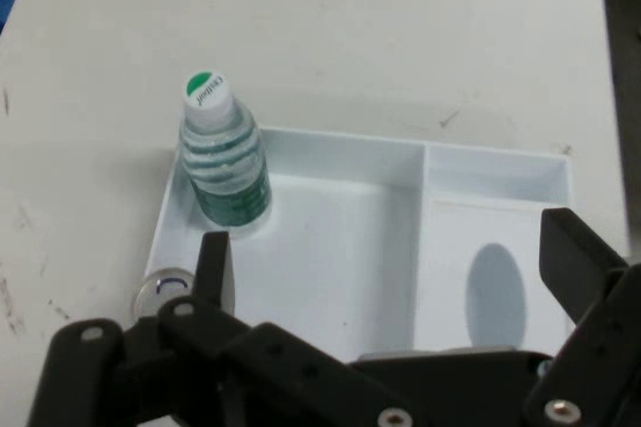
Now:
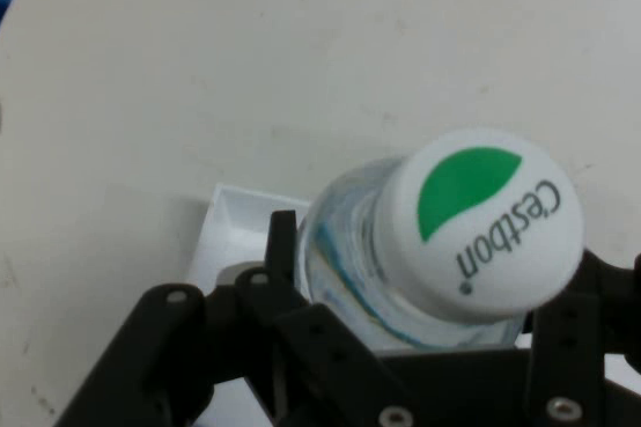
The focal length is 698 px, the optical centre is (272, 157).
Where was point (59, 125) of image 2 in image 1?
[55, 104]
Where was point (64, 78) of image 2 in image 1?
[56, 68]
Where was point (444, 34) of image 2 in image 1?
[359, 9]
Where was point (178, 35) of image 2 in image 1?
[147, 28]
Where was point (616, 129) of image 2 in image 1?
[495, 67]
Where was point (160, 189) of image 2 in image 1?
[141, 144]
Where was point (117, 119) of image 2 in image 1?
[102, 95]
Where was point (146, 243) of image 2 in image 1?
[133, 185]
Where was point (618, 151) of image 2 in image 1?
[498, 82]
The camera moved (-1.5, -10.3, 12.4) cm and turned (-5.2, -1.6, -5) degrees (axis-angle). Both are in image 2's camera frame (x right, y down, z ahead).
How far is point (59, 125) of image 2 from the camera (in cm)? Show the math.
Same point in image 1: (55, 104)
Lens distortion: small
Corrected for the turn = (55, 104) rotated by (5.2, 1.6, 5) degrees = (82, 22)
Shift in y = 22 - 125 = -103 px
Pixels from centre = 22 - 157 = -135 px
Depth = (focal length * move down - pixels from centre * move ahead) / shift = (698 * (-10.3) - (-135) * 12.4) / (-103) = (-7189.4 - (-1674)) / (-103) = -5515.4 / (-103) = 53.5 cm
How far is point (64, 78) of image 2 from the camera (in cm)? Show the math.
Same point in image 1: (56, 68)
Lens distortion: small
Corrected for the turn = (56, 68) rotated by (5.2, 1.6, 5) degrees = (85, -14)
Shift in y = -14 - 78 = -92 px
Pixels from centre = -14 - 157 = -171 px
Depth = (focal length * move down - pixels from centre * move ahead) / shift = (698 * (-10.3) - (-171) * 12.4) / (-92) = (-7189.4 - (-2120.4)) / (-92) = -5069 / (-92) = 55.1 cm
